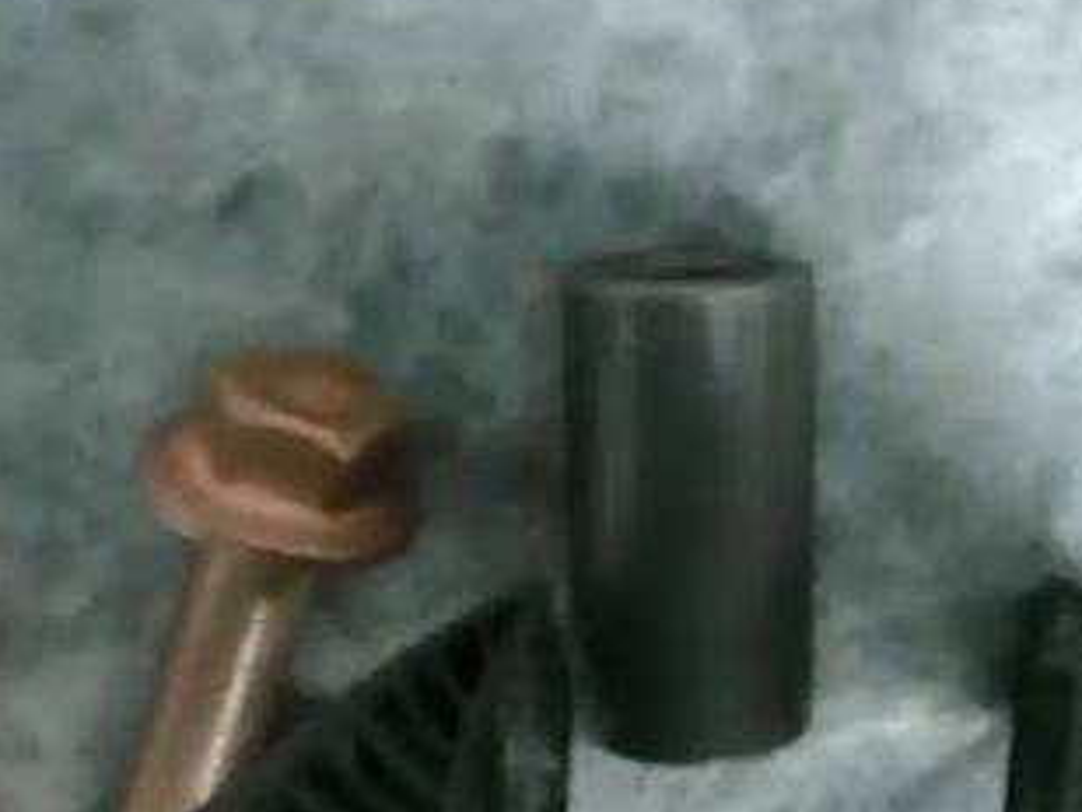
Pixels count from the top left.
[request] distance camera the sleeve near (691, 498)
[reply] 4.6 inches
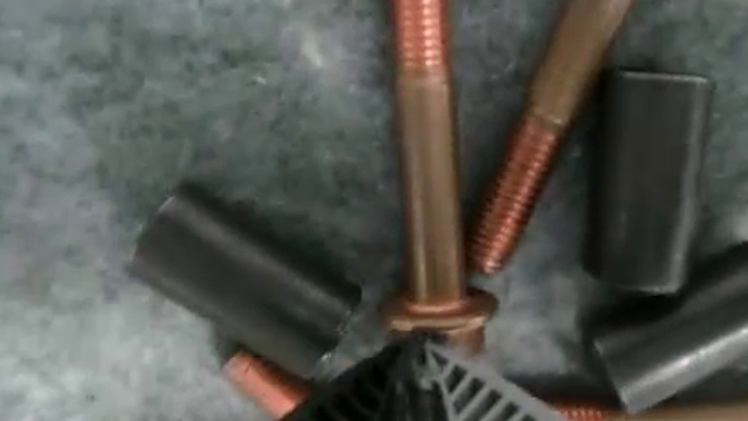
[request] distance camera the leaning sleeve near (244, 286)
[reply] 4.9 inches
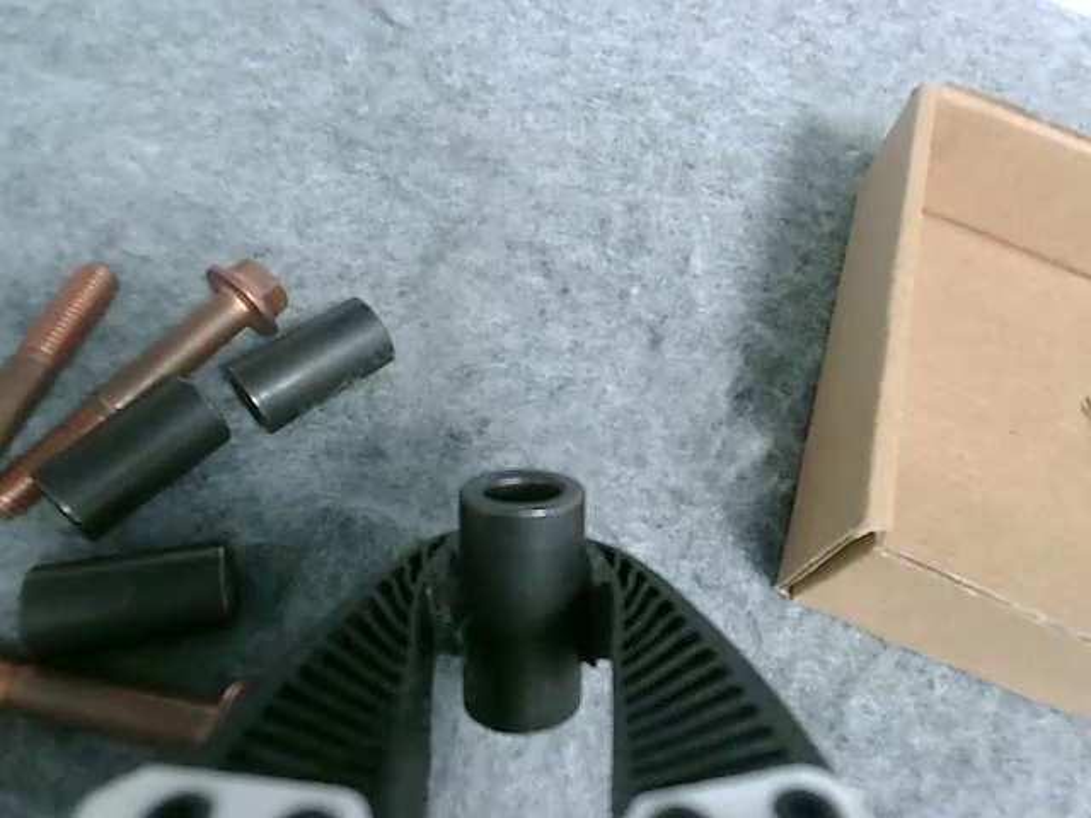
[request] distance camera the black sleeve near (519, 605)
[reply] 4.4 inches
